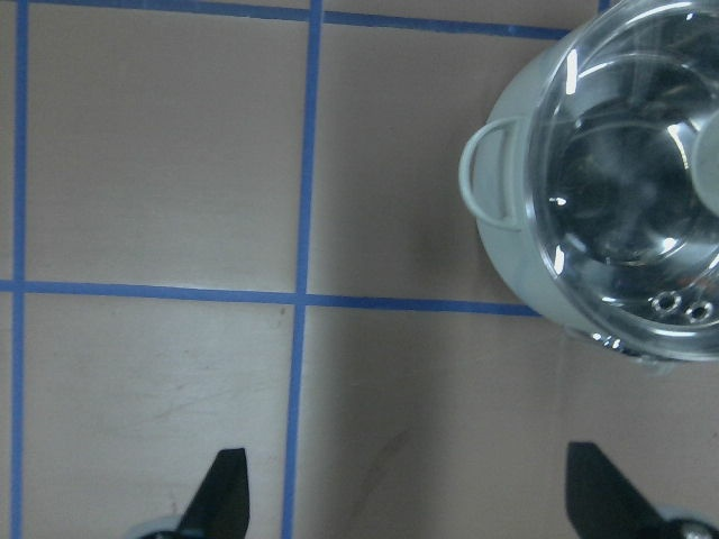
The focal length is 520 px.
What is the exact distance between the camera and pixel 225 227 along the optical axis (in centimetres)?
44.4

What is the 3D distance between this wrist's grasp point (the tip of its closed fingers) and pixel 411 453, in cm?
32.8

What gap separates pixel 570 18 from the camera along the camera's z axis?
43.9cm

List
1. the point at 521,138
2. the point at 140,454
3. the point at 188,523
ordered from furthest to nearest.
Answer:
the point at 140,454
the point at 521,138
the point at 188,523

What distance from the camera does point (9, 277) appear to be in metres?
0.440

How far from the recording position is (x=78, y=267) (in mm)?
442

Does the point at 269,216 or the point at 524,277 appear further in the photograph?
the point at 269,216

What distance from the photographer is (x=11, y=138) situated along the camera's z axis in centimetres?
43.0

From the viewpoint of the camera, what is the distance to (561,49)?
32.4cm

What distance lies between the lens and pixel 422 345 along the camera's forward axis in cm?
46.0

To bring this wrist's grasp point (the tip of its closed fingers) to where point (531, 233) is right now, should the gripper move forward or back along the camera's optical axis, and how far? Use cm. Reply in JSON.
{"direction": "forward", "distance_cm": 16.1}

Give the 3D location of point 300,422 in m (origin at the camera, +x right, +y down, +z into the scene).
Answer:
(-0.057, 0.137, 0.462)

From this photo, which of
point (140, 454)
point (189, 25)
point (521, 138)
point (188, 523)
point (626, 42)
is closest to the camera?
point (188, 523)

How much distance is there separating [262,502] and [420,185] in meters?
0.315

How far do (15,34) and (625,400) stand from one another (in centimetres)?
61.2

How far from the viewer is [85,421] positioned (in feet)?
1.489

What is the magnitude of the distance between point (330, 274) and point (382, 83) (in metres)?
0.168

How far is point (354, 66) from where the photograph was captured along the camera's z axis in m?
0.436

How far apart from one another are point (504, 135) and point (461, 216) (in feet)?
0.411

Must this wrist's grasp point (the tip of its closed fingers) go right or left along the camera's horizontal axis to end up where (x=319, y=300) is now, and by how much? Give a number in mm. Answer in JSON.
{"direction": "left", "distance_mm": 51}

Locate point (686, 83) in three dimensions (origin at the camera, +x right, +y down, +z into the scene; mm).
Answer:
(243, -139, 390)

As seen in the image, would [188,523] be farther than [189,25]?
No

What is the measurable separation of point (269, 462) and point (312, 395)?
0.236ft

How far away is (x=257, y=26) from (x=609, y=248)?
0.340 m

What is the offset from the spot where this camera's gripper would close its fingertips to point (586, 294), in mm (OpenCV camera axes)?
(128, -42, 167)

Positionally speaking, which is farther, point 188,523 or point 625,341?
point 625,341

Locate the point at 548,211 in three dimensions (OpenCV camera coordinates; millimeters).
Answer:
(116, -36, 326)
